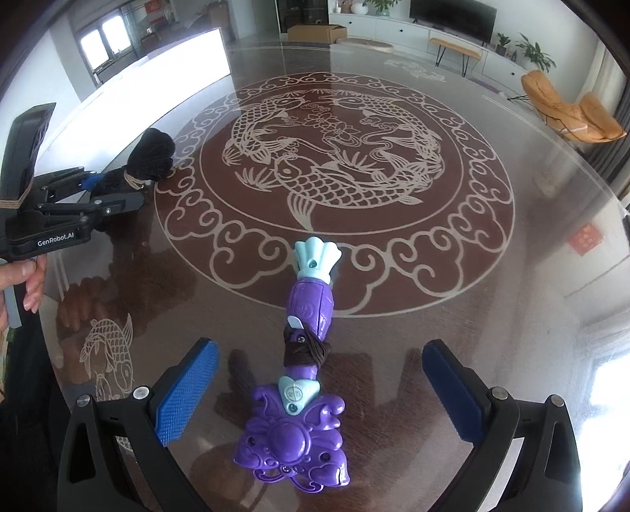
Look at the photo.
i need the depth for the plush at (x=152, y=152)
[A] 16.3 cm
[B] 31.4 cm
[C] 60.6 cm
A
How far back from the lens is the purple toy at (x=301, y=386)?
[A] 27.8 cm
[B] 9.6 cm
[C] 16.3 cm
B
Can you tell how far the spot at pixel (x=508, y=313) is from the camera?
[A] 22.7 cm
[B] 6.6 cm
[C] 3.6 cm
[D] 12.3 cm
D
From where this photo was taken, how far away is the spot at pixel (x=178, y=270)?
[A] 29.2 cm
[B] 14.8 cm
B
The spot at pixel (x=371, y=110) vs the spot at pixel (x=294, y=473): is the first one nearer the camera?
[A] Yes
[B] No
B
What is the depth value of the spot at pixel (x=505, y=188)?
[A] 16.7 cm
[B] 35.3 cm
A
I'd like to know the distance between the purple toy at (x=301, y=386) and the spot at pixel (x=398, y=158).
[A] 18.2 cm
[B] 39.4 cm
A
